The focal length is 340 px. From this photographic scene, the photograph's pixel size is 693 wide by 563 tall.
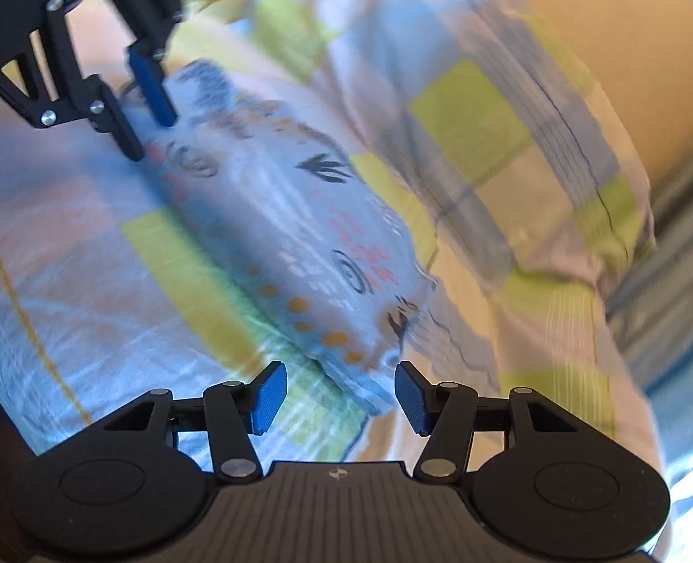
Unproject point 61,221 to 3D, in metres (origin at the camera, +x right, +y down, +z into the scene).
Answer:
(-0.138, -0.031, 0.118)

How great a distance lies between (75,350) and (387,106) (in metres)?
0.505

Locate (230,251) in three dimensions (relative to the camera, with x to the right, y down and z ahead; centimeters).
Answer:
(-6.1, -1.6, 16.9)

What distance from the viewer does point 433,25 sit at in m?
0.395

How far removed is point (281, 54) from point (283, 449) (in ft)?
1.856

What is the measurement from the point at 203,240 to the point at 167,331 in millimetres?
57

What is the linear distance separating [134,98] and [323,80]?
41.6cm

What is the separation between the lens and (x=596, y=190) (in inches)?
17.90

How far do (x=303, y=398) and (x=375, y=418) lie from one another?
0.050 m

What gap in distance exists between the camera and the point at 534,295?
48.6 cm

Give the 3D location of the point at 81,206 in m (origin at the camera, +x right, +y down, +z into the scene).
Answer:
(-0.134, -0.040, 0.130)

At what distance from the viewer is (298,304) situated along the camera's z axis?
0.556ft

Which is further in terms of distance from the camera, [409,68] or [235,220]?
[409,68]

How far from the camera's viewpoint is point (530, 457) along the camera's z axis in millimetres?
53

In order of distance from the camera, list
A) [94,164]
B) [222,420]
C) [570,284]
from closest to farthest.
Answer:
[222,420] < [94,164] < [570,284]

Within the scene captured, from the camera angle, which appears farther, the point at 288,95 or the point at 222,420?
the point at 288,95

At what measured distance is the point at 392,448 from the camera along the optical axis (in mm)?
178

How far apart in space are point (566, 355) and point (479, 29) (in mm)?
488

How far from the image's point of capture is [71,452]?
0.044 m

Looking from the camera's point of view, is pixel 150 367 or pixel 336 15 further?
pixel 336 15

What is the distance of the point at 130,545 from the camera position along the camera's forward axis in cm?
3.0

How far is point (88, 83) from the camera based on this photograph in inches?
3.53

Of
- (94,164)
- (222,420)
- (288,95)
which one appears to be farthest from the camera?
(288,95)
